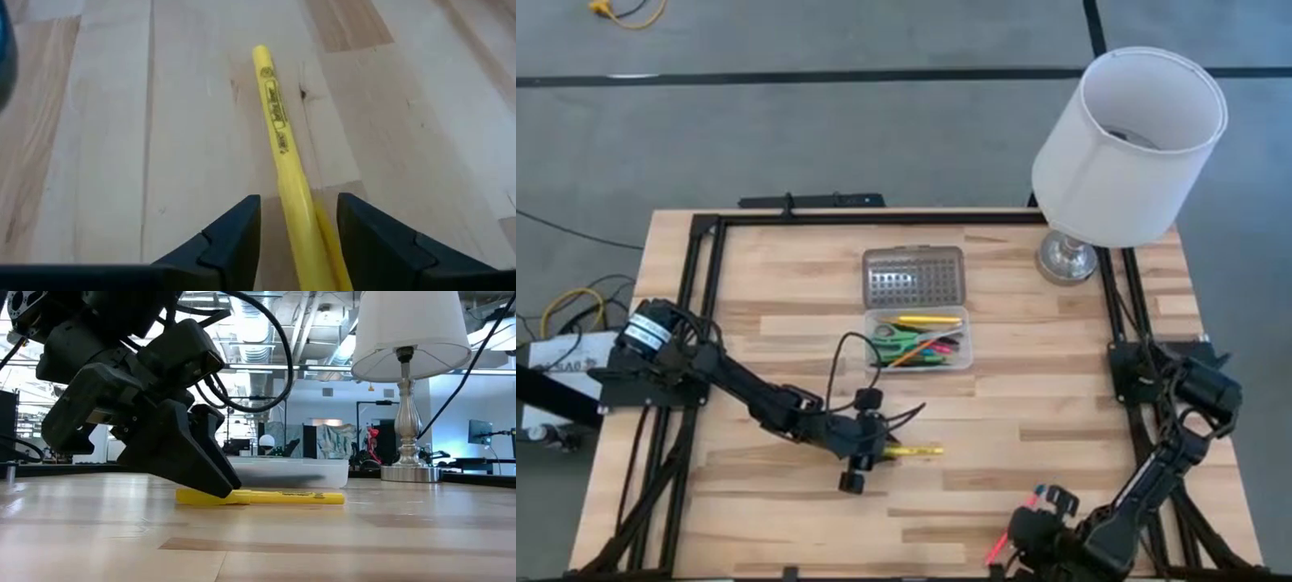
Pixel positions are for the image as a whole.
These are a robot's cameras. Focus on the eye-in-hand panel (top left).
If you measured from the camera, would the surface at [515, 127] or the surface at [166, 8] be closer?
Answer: surface at [515, 127]
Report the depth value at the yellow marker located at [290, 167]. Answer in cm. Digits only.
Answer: 12.2
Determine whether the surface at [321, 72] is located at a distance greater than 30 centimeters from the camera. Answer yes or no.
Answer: No
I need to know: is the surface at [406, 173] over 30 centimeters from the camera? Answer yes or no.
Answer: No
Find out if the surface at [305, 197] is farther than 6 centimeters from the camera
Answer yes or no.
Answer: Yes
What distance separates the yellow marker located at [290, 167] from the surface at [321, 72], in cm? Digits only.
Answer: 6.1
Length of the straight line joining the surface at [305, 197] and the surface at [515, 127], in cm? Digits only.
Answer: 10.0
